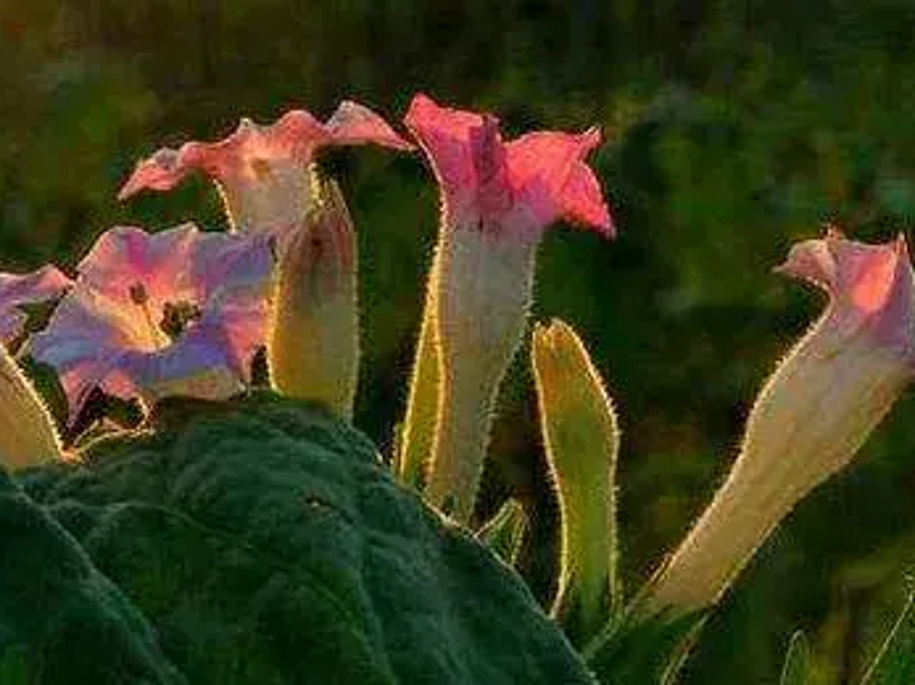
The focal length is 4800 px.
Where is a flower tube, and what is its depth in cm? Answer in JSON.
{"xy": [481, 280], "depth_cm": 59.6}
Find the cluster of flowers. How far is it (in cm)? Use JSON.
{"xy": [465, 325], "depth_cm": 59.7}
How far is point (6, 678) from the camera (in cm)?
46.1
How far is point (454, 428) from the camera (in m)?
0.592
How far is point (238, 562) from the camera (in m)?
0.476
